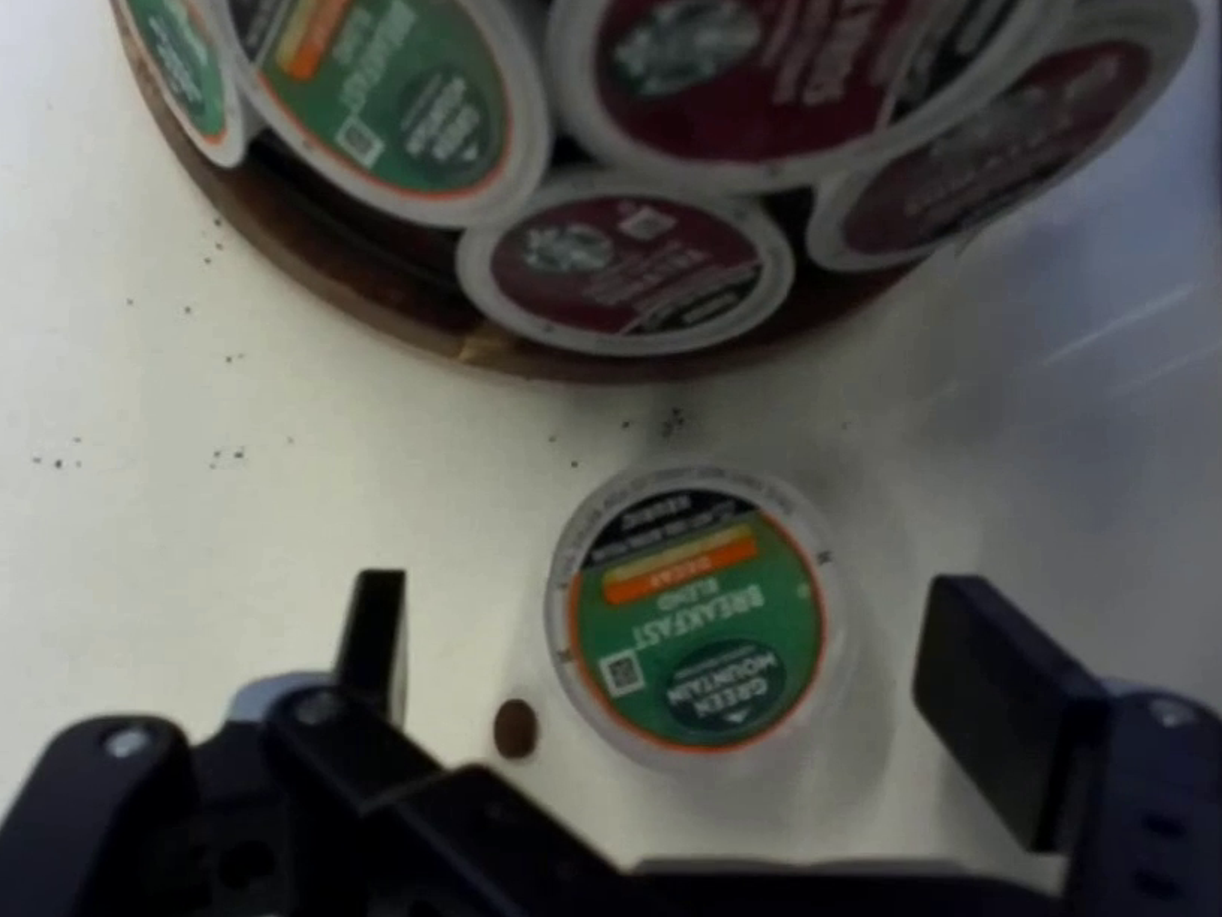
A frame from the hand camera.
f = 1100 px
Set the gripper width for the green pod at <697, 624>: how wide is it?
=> I'd put it at 4.4 cm.
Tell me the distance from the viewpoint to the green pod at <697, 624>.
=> Somewhere near 16.8 cm.
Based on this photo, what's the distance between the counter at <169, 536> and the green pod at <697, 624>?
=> I'd say 9.8 cm.
